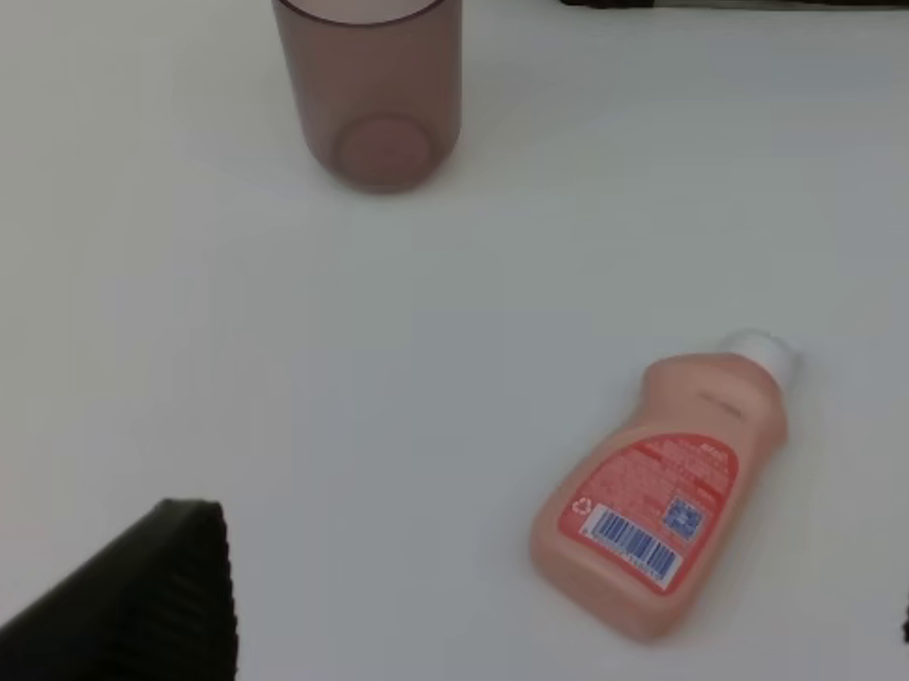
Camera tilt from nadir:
30 degrees
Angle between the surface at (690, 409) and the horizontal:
15 degrees
